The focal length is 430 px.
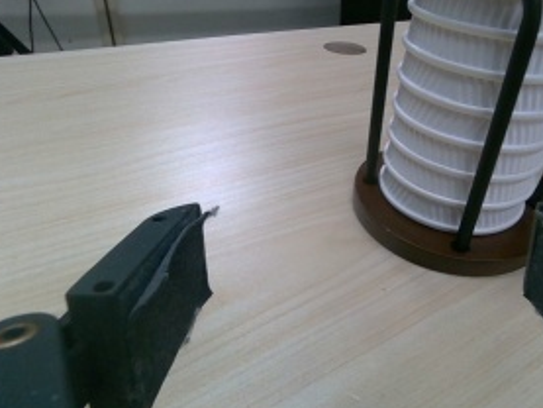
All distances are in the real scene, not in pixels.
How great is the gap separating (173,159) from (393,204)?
138mm

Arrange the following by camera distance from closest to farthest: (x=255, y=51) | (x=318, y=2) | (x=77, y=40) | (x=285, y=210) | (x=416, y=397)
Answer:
(x=416, y=397) → (x=285, y=210) → (x=255, y=51) → (x=77, y=40) → (x=318, y=2)

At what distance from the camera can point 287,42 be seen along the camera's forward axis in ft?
1.590

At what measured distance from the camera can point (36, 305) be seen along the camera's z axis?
0.180 metres

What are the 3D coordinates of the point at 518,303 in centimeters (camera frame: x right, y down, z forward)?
(10.9, 4.4, 17.5)

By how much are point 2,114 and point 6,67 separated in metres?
0.098

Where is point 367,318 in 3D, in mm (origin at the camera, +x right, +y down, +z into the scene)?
(39, 47, 171)

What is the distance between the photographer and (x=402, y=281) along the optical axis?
187 mm

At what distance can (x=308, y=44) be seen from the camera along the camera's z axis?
47.9 cm

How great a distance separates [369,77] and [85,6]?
51.23 inches

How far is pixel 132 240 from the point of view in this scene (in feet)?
0.271

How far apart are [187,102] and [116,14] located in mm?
1308

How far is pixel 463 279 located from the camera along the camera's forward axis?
7.36 inches

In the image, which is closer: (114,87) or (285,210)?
(285,210)

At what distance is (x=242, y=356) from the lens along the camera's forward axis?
0.521 ft

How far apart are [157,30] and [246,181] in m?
1.463

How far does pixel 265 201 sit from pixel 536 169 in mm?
136

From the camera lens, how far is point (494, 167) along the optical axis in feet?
0.522

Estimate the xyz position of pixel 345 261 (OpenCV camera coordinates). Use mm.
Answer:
(35, 27, 197)

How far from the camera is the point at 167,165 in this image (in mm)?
265

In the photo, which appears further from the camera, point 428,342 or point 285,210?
point 285,210

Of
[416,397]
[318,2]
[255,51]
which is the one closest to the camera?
[416,397]

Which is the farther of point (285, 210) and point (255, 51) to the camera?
point (255, 51)
